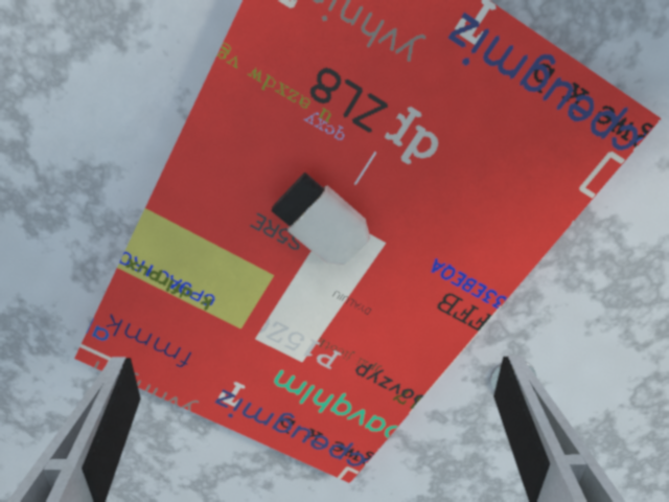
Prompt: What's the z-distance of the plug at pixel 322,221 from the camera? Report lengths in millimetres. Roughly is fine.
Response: 220 mm

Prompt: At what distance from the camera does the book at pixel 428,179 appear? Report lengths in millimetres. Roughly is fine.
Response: 222 mm

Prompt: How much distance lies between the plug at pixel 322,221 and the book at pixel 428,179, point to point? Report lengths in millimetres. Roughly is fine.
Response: 44 mm

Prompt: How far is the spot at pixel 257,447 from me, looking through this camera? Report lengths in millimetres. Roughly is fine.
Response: 303 mm

